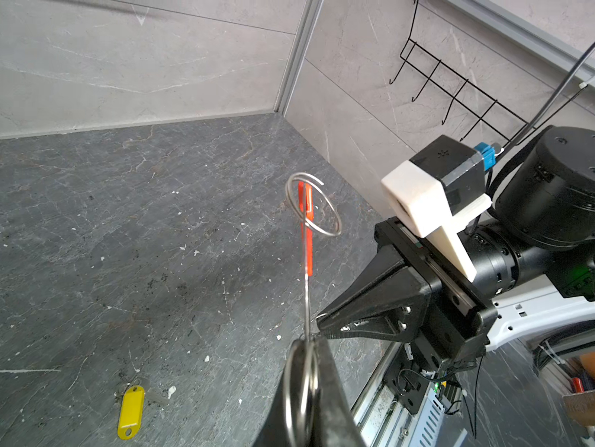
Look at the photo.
**Question:** which is nearer, the point at (246, 164) or the point at (271, 67)
**Answer:** the point at (246, 164)

**Question:** Guess how far the point at (174, 123) is from the lens. (Unit: mm)
**Answer:** 656 mm

**Question:** camera to the point at (277, 416) longer than camera to the point at (483, 297)? Write 1 for yes and 0 for no.
**Answer:** 0

**Question:** How far does the point at (97, 189) lie from the point of view of this shot (mm)?
**Answer:** 474 mm

**Question:** Work out how far the point at (43, 355) is from the camera's viewpoint. (Unit: mm)
**Answer:** 325 mm

